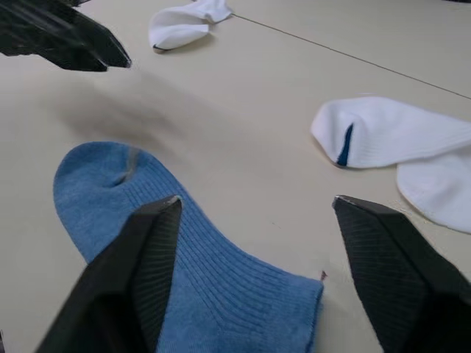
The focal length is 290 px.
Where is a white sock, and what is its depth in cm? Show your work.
Position in the image: (175, 27)
Opposite edges: (148, 34), (231, 12)
Apparent size = √((231 − 148)² + (34 − 12)²) = 86 px
Real size ≈ 13.1 cm
Depth = focal length × real size / apparent size = 290 × 13.1 / 86 = 44.2 cm
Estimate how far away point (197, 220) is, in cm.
19.2
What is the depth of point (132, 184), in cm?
21.7
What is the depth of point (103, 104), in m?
0.313
